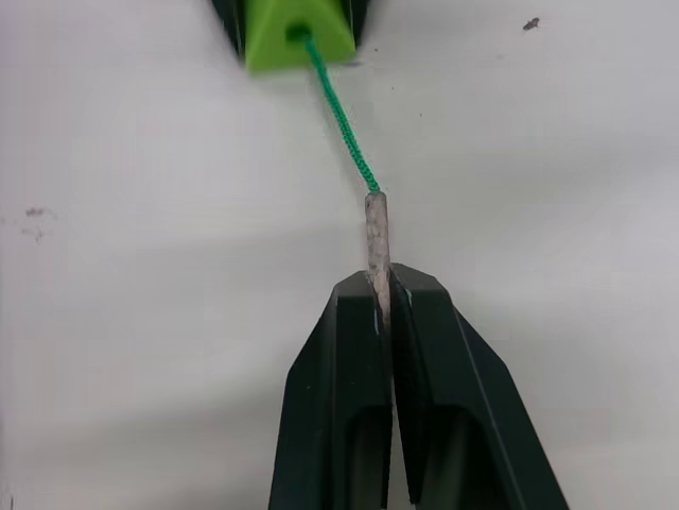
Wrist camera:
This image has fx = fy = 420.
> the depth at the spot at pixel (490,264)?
The spot at pixel (490,264) is at a depth of 10.2 cm.
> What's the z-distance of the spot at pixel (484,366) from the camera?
From where the picture was taken, the spot at pixel (484,366) is about 6.6 cm away.
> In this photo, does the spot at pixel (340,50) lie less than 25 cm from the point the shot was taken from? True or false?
true
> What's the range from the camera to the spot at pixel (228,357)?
Measured from the camera, the spot at pixel (228,357) is 9.4 cm away.
